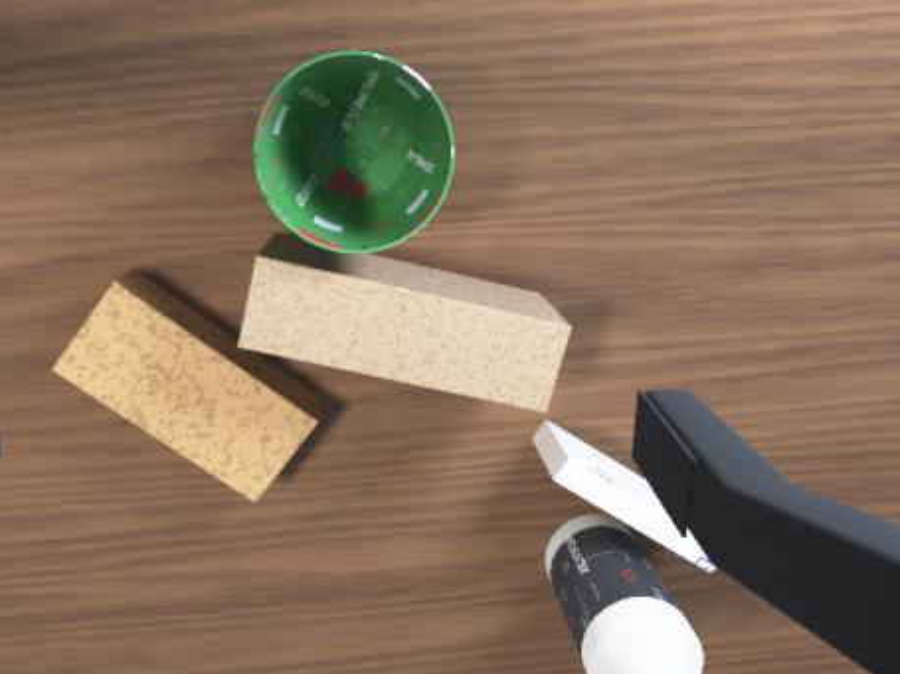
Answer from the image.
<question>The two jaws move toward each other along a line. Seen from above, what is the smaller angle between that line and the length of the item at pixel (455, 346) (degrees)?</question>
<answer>13°.</answer>
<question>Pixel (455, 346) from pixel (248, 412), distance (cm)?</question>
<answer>13.3 centimetres.</answer>
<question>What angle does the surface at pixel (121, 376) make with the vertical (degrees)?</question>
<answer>90°.</answer>
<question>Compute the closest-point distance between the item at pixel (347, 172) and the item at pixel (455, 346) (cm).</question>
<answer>1.3 centimetres.</answer>
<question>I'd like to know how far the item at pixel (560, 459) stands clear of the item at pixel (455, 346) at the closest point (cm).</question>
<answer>4.1 centimetres.</answer>
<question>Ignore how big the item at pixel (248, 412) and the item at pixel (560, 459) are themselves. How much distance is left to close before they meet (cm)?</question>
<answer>13.7 centimetres.</answer>
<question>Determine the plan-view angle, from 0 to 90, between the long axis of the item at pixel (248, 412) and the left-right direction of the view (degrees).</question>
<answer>38°.</answer>
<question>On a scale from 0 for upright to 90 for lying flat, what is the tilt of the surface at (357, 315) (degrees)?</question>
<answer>90°.</answer>
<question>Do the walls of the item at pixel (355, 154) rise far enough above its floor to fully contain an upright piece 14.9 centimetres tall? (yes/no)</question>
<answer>No.</answer>
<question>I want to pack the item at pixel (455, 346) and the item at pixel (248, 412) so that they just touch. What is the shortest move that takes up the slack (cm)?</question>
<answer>2.4 centimetres.</answer>
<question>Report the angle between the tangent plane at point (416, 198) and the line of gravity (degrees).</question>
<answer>10°.</answer>
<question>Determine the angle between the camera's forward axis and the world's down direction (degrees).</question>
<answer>17°.</answer>
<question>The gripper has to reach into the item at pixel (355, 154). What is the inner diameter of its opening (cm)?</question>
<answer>9.1 centimetres.</answer>
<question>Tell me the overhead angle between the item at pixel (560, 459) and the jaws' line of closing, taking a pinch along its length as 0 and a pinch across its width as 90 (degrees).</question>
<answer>32°.</answer>
